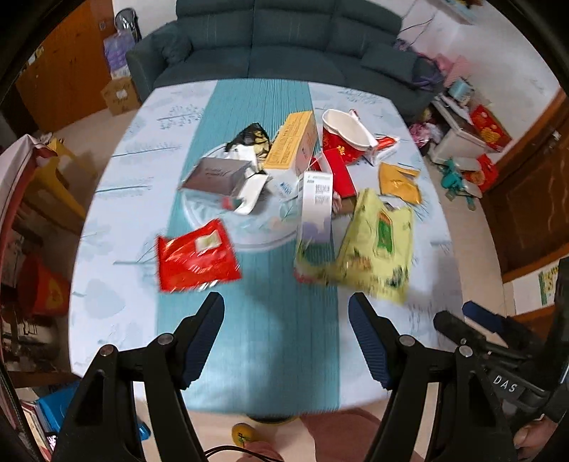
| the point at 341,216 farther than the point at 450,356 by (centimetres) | 24 |
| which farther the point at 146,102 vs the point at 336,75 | point at 336,75 |
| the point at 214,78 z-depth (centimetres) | 93 |
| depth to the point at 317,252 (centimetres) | 29 |
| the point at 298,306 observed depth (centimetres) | 26 |
